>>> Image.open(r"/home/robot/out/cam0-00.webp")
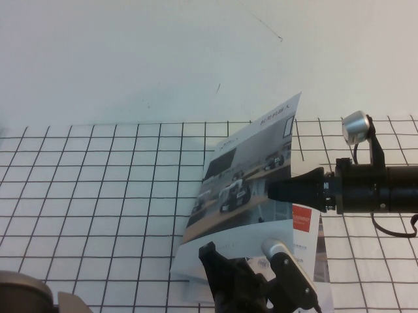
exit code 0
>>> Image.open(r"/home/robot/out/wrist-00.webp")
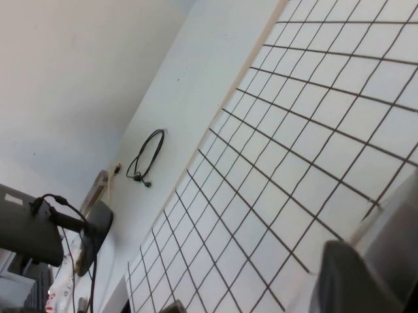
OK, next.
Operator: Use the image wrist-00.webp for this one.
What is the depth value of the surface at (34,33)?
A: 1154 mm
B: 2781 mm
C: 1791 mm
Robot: A
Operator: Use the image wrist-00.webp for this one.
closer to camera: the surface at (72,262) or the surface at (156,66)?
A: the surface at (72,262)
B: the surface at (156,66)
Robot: A
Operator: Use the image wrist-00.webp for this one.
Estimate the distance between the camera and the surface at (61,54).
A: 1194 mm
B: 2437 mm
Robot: A
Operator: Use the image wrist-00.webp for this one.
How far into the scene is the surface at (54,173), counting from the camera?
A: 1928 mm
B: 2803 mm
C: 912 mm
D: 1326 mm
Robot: D
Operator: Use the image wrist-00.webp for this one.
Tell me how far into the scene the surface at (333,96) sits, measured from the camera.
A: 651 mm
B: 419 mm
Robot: B
